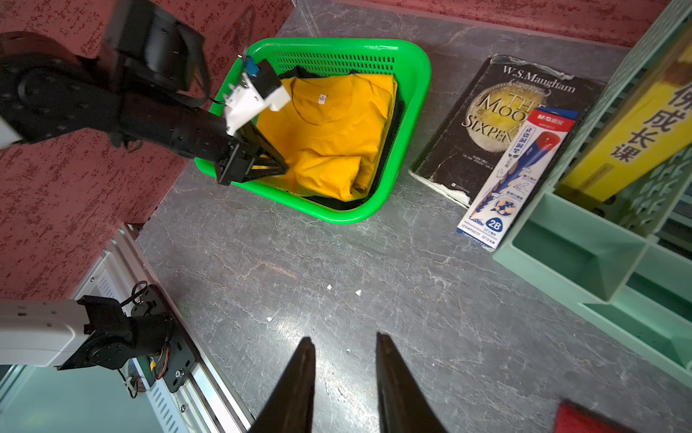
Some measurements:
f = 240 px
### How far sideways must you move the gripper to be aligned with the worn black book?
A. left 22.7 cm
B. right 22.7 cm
B.

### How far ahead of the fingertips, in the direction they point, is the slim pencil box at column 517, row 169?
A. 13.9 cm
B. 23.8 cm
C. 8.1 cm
B.

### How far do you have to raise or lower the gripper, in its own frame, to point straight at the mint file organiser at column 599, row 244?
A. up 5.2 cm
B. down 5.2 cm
B.

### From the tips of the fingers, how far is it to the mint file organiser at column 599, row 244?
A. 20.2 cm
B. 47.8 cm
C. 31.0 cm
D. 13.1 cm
C.

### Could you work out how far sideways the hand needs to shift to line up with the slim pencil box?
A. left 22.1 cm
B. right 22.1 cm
B.

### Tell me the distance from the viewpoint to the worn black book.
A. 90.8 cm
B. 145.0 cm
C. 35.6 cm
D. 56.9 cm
C.

